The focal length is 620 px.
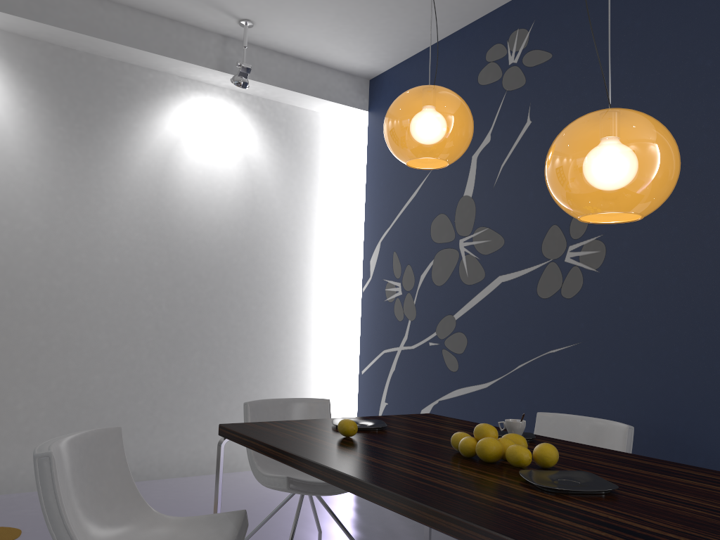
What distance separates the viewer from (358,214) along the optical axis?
235 inches

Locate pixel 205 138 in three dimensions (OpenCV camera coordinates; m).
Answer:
(-1.28, -1.09, 5.16)

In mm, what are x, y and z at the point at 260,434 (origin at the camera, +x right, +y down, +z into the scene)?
(-375, 621, 2348)

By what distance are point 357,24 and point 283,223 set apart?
178 centimetres

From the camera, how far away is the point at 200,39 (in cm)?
488

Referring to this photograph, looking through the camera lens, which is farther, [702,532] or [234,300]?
[234,300]

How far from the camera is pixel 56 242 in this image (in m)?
4.50

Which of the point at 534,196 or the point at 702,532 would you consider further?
the point at 534,196

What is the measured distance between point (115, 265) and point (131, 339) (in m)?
0.57

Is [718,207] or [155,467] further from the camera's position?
[155,467]

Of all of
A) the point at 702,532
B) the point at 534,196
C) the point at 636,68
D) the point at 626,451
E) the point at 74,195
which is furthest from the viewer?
the point at 74,195

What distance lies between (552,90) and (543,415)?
203 cm

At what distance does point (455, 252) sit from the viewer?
4.56 meters

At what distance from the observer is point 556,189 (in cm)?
175

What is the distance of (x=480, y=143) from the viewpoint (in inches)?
175

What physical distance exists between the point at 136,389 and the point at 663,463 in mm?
3805

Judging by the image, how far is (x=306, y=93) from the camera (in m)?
5.37

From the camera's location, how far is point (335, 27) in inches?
189

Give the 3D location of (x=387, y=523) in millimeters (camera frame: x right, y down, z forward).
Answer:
(174, 1584, 3898)

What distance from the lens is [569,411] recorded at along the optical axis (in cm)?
362

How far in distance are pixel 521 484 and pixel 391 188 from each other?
3828 millimetres

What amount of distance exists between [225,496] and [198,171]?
2.54 m

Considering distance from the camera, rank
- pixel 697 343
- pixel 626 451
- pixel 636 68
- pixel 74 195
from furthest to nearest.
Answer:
pixel 74 195, pixel 636 68, pixel 697 343, pixel 626 451
